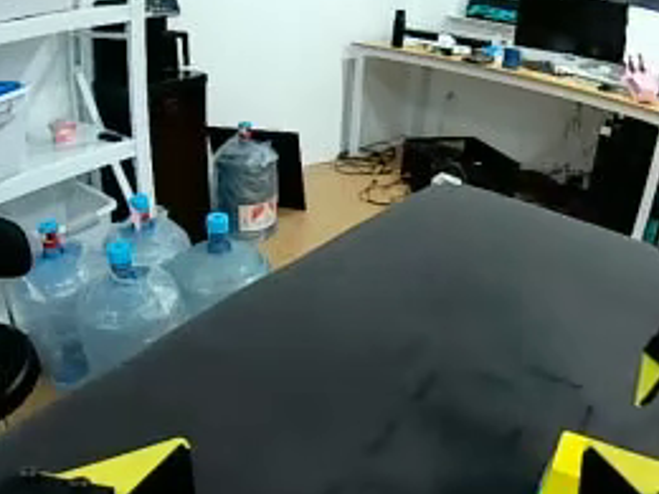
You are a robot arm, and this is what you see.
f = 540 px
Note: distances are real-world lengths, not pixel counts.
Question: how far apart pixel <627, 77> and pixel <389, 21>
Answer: Roughly 1.366m

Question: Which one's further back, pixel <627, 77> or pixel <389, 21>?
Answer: Pixel <389, 21>

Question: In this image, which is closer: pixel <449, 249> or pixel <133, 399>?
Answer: Pixel <133, 399>

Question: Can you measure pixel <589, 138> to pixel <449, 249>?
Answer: Roughly 2.569m

